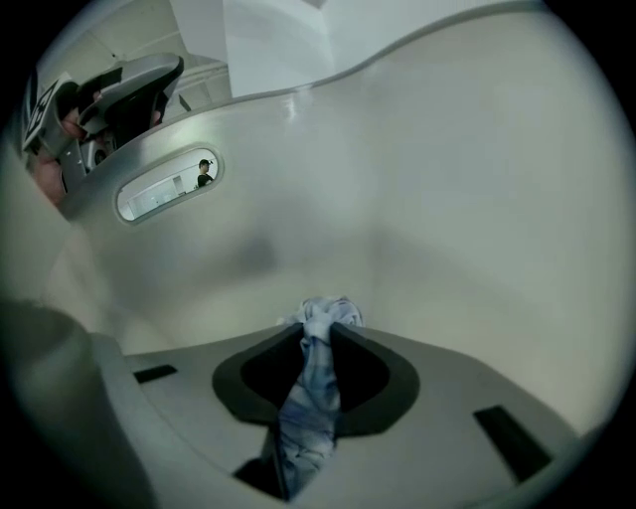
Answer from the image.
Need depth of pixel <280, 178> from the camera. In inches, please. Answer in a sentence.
Pixel <280, 178> sits 9.1 in from the camera.
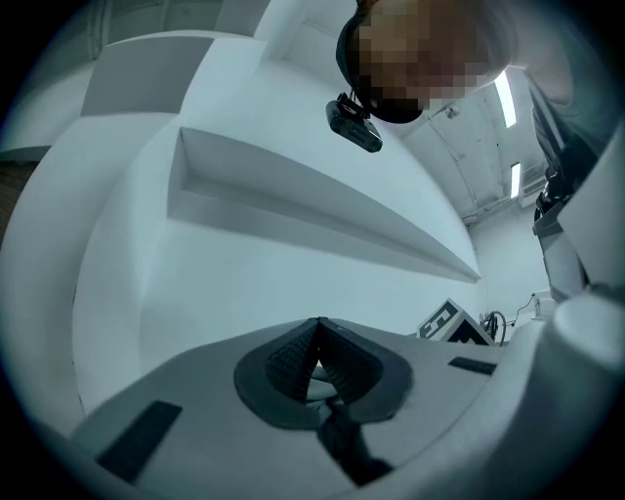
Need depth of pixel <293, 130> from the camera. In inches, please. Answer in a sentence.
Pixel <293, 130> sits 13.2 in from the camera.
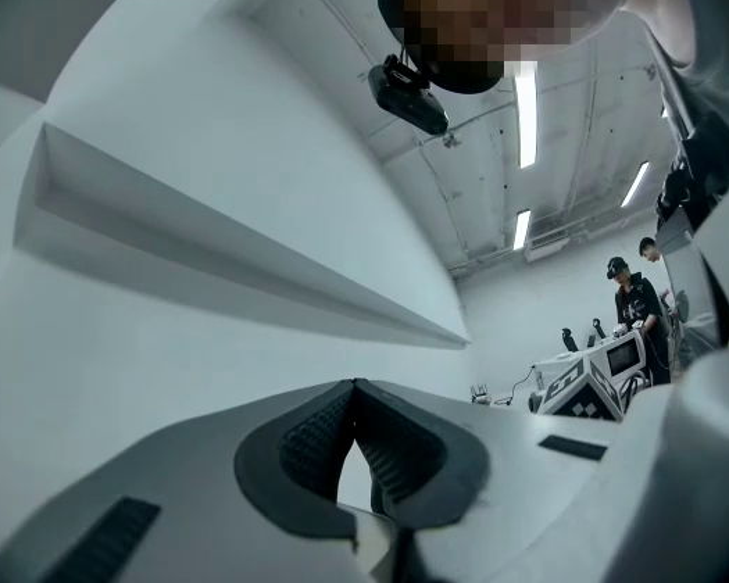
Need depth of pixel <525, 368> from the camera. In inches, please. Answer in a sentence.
Pixel <525, 368> sits 143.8 in from the camera.
